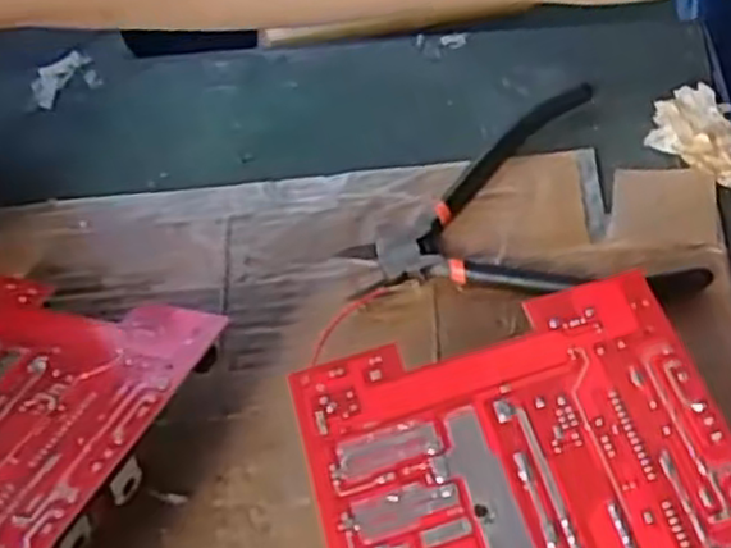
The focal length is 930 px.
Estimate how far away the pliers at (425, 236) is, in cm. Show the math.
Edge pixels: (369, 264), (706, 267)
True span across the line of sight ≈ 14.5 cm
Span in the image = √((706 − 369)² + (267 − 264)²) = 337 px
Depth = focal length × true span / span in the image = 930 × 14.5 / 337 = 40.0 cm
